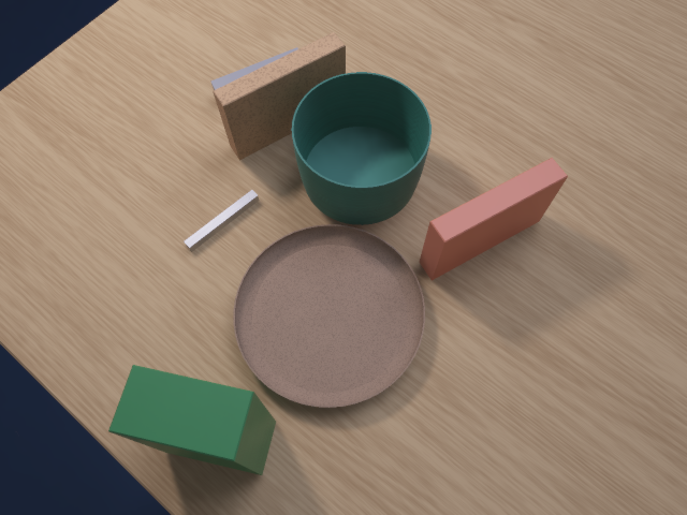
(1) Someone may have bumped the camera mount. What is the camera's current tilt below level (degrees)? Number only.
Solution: 66
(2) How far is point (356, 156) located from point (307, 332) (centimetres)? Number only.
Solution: 17.9
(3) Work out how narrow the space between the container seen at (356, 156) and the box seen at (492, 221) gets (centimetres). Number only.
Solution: 4.6
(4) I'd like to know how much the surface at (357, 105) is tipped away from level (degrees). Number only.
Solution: 86
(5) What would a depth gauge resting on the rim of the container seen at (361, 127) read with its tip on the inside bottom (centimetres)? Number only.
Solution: 7.1
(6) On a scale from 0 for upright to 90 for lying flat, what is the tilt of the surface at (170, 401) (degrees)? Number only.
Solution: 90
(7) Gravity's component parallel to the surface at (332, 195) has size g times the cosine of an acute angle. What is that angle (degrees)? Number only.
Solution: 2
